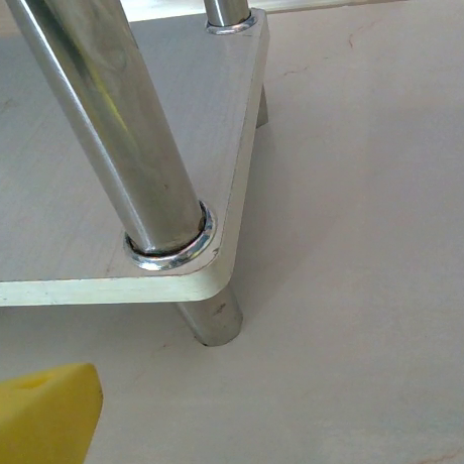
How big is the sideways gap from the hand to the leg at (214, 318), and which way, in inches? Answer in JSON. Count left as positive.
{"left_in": 1.3}

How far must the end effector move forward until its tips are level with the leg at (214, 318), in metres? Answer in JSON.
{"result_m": 0.065}

